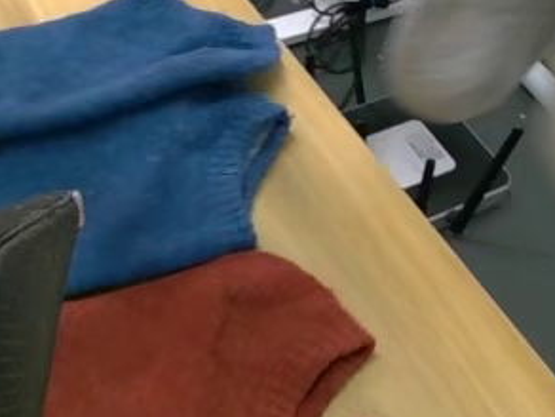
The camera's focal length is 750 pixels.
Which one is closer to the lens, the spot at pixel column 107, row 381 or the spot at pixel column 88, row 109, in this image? the spot at pixel column 107, row 381
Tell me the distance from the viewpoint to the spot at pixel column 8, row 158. approx. 297 millimeters
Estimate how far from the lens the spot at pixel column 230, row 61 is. approx. 324 millimeters
